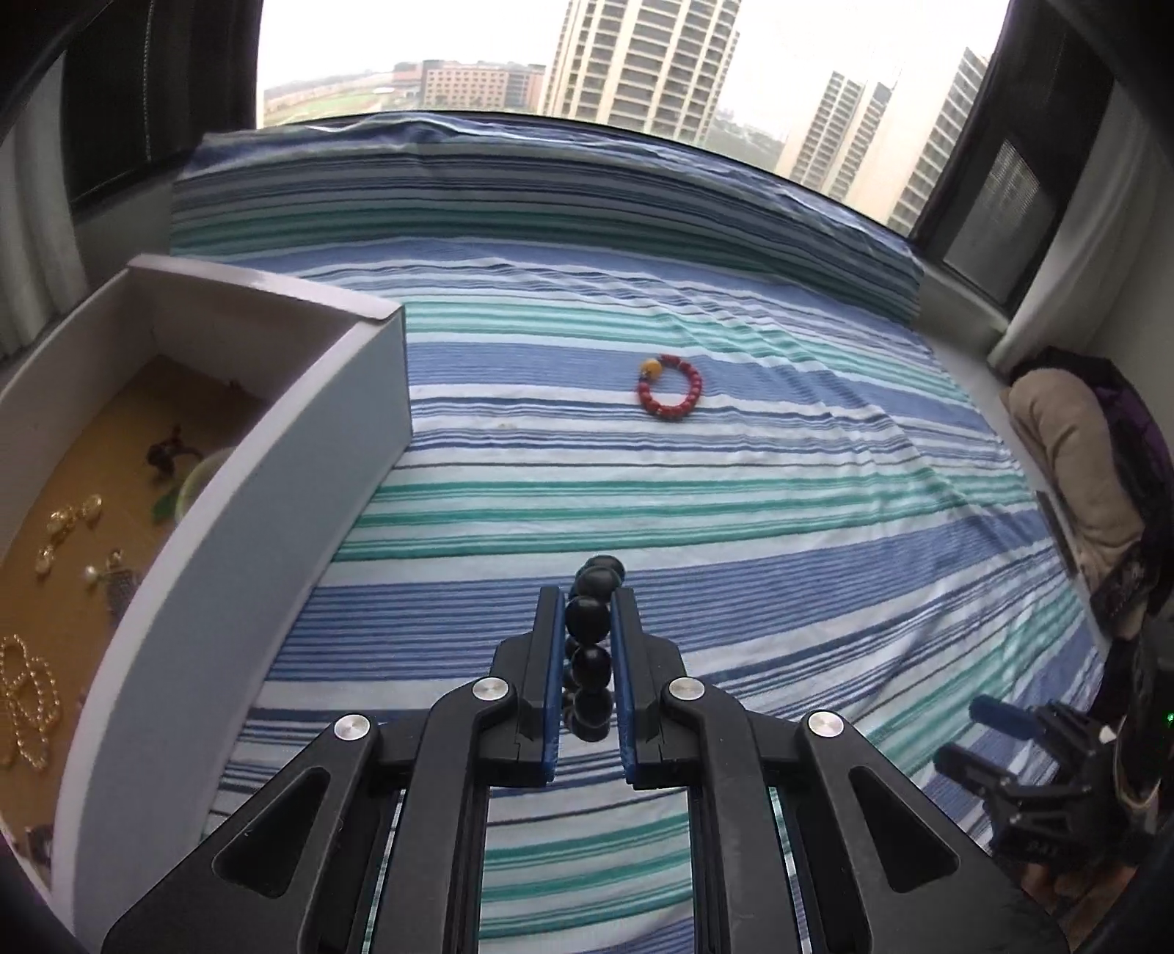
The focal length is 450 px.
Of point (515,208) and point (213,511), point (213,511) is higher.
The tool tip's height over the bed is 0.100 m.
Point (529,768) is 0.146 m above the bed.
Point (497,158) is 0.093 m above the bed.
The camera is 0.224 m above the bed.
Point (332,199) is 0.050 m above the bed.
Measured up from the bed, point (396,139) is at 0.113 m.
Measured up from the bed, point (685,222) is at 0.046 m.
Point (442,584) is 0.000 m above the bed.
